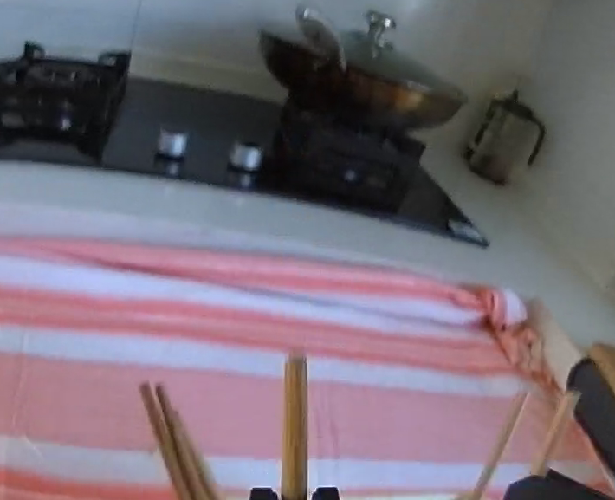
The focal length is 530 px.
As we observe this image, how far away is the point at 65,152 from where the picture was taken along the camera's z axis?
1.836 feet

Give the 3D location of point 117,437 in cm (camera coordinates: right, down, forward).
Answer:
(-12.9, 12.2, 32.8)

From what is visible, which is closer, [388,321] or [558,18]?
[388,321]

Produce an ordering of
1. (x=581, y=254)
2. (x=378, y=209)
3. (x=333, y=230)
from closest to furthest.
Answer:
(x=333, y=230) → (x=378, y=209) → (x=581, y=254)

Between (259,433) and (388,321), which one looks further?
(388,321)

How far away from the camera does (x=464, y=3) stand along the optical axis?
99.2 centimetres

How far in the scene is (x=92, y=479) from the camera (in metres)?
0.293

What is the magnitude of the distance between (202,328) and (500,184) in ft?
2.659

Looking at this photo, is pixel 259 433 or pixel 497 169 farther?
pixel 497 169

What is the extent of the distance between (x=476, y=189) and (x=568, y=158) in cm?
19.1

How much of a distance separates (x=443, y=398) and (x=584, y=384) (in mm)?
173

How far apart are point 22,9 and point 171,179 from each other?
599 millimetres

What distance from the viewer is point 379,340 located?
1.716 feet

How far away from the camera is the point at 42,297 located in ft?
1.369

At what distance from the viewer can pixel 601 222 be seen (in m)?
0.813

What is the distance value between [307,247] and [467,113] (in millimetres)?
739

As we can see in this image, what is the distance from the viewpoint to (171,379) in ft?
1.277

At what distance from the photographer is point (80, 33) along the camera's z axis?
886mm

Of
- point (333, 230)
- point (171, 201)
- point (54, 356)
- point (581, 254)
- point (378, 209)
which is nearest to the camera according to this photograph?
point (54, 356)

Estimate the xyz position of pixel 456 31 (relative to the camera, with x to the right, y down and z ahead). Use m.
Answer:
(0.302, -0.465, 1.020)

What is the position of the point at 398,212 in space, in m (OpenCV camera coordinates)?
(0.117, -0.050, 0.687)

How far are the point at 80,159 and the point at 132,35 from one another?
18.91 inches

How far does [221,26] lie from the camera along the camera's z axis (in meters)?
0.945
